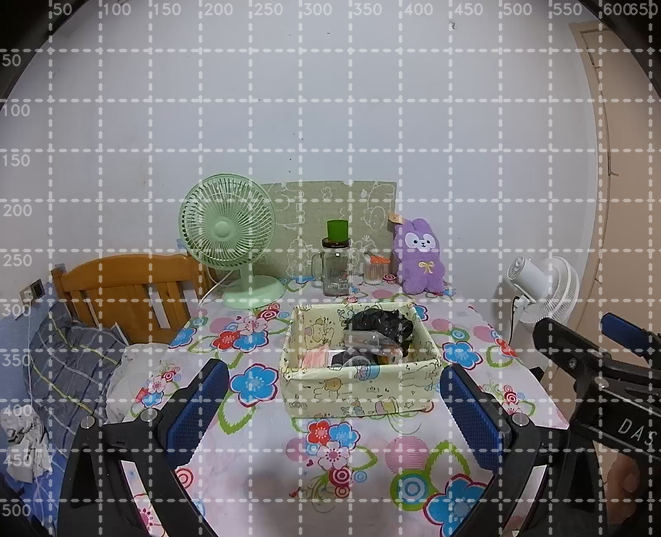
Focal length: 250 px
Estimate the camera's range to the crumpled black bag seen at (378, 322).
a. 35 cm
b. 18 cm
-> a. 35 cm
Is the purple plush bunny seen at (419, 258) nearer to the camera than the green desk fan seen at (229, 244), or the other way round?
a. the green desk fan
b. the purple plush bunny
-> a. the green desk fan
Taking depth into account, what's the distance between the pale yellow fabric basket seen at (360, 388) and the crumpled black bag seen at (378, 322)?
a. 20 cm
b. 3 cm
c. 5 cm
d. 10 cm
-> d. 10 cm
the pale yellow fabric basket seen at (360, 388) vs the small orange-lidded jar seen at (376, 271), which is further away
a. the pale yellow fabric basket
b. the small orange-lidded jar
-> b. the small orange-lidded jar
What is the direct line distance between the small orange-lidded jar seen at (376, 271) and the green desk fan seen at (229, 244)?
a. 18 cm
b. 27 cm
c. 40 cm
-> c. 40 cm
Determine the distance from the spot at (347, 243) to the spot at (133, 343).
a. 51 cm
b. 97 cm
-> b. 97 cm
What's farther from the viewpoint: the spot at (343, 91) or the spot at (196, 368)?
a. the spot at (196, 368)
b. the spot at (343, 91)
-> b. the spot at (343, 91)
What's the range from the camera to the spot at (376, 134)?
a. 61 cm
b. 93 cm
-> a. 61 cm
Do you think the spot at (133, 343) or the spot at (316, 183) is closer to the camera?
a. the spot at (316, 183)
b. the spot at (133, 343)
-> a. the spot at (316, 183)
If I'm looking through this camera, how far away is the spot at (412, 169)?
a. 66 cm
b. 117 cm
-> a. 66 cm
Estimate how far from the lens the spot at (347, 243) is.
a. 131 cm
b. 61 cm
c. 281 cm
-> b. 61 cm
